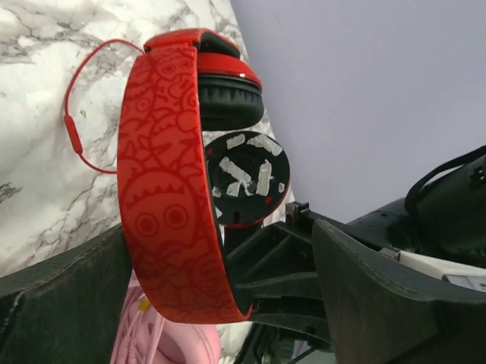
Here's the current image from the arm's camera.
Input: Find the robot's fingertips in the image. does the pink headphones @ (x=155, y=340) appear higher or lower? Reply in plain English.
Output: The pink headphones @ (x=155, y=340) is lower in the image.
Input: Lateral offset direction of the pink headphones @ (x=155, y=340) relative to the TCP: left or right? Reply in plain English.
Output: Left, as far as I can tell.
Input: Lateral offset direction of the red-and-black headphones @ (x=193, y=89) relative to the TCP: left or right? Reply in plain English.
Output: Left, as far as I can tell.
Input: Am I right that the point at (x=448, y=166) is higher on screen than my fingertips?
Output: Yes.
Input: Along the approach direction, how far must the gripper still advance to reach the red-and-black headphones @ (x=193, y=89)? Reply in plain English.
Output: The red-and-black headphones @ (x=193, y=89): 0.029 m.
